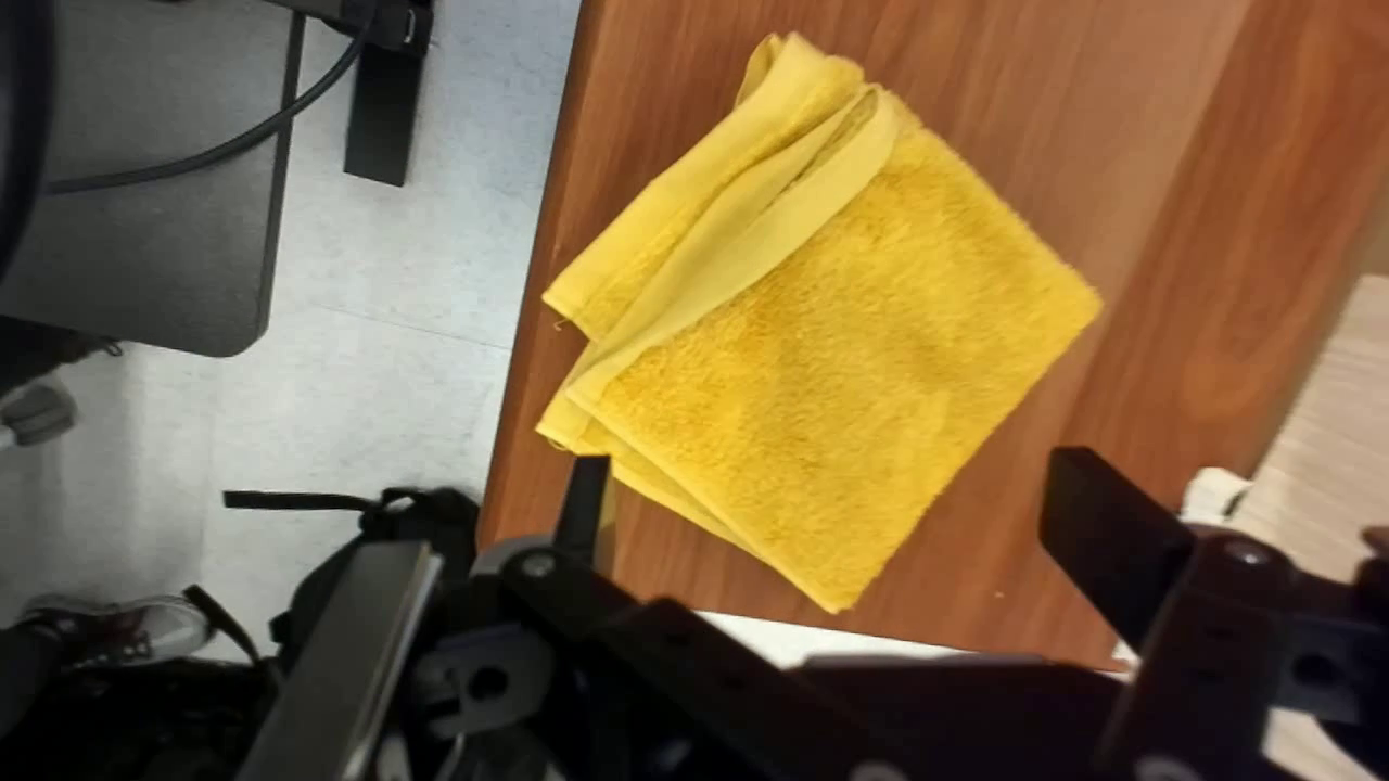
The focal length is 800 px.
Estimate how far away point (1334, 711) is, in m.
0.114
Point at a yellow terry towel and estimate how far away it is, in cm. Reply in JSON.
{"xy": [827, 310], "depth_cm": 28.3}
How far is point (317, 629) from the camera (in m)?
0.100
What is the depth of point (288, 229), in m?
1.002
